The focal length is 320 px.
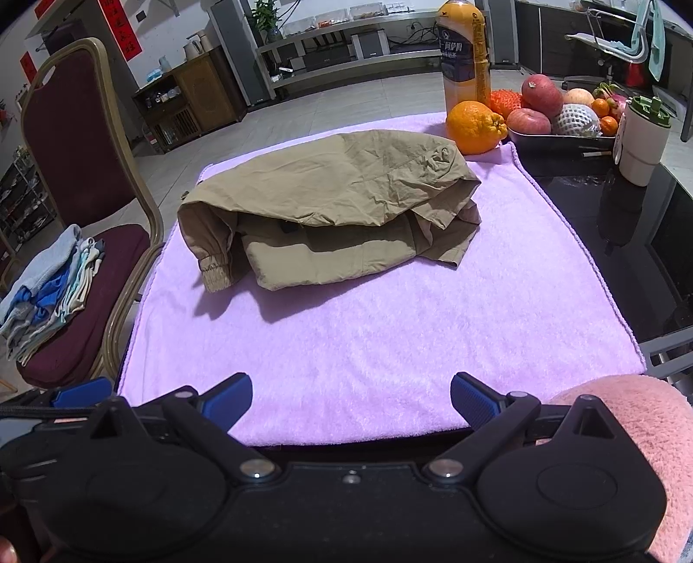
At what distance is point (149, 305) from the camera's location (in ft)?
1.496

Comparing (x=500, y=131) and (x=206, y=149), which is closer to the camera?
(x=500, y=131)

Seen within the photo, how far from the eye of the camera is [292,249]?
38.8cm

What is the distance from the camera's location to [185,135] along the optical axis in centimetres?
211.3

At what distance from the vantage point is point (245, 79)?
75.50 inches

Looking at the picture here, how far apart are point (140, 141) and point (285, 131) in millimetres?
2547

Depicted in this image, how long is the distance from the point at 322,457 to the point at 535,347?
0.235 metres

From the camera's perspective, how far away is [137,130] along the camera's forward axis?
2795mm

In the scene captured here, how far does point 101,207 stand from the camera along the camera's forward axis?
0.567 m

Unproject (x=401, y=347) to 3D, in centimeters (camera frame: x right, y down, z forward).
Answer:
(4.9, 4.9, 32.2)

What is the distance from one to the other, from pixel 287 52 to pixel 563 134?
226.5 centimetres

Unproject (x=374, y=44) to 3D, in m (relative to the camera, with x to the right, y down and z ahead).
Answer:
(0.147, -1.773, 1.711)

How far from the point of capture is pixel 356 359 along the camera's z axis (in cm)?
32.5

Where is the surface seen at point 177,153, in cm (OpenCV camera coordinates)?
(-137.9, -115.2, 207.3)

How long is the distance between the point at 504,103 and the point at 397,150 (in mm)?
299

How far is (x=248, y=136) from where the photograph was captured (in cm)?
180.2

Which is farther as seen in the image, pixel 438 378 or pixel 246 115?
pixel 246 115

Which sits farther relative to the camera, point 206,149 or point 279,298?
point 206,149

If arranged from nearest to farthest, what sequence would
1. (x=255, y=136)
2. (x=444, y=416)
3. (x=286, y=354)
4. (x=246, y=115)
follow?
(x=444, y=416), (x=286, y=354), (x=255, y=136), (x=246, y=115)

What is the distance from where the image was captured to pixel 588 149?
1.431ft

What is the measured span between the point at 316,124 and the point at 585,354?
70.45 inches

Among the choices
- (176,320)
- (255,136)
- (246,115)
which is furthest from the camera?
(246,115)

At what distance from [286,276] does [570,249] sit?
0.352m
